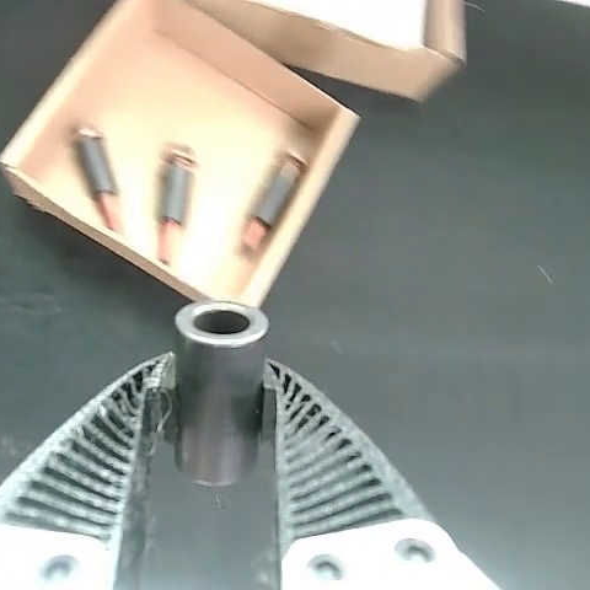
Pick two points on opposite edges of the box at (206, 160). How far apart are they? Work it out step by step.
True size ≈ 16.6 cm
Edges: (60, 74), (306, 219)
Size in pixels = √((306 - 60)² + (219 - 74)²) = 286 px
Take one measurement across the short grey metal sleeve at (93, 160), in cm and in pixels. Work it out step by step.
True size ≈ 3.6 cm
Edges: (86, 136), (104, 193)
Size in pixels = √((104 - 86)² + (193 - 136)²) = 60 px
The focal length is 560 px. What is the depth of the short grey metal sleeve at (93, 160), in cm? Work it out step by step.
Depth = focal length · true size / size in pixels = 560 · 3.6 / 60 = 33.6 cm
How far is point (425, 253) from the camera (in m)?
0.400
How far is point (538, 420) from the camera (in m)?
0.388
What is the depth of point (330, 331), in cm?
37.1
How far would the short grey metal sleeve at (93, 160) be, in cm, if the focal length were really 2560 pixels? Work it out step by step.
Depth = focal length · true size / size in pixels = 2560 · 3.6 / 60 = 153.6 cm
